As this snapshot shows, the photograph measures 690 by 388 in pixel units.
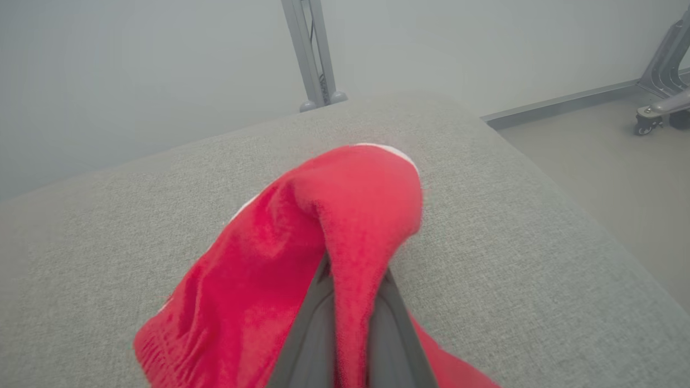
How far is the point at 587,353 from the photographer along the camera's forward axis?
13.2cm

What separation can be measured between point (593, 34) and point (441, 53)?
43.4cm

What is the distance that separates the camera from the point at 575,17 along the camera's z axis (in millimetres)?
632

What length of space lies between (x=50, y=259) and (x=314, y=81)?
0.511 meters

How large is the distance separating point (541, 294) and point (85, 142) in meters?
0.771

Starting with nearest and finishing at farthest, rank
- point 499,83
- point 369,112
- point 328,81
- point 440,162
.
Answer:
1. point 440,162
2. point 369,112
3. point 328,81
4. point 499,83

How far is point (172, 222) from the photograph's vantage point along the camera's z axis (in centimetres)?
22.8

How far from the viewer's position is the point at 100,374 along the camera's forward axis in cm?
15.1

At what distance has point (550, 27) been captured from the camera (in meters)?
0.639

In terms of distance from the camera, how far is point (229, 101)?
22.64 inches

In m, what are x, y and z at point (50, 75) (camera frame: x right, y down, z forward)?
(-0.510, -0.206, 0.459)

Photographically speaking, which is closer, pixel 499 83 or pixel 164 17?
pixel 164 17

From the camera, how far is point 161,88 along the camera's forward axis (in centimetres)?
52.4

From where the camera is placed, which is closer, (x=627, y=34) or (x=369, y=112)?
(x=369, y=112)

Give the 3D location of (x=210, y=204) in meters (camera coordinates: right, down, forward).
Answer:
(-0.113, 0.009, 0.236)

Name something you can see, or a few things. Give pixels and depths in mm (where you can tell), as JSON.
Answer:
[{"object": "garment", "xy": [304, 244]}, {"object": "cushion", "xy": [521, 244], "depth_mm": 178}, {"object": "wheeled stand", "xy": [666, 98]}]

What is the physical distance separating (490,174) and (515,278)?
9.0 centimetres

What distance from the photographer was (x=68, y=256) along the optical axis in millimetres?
216
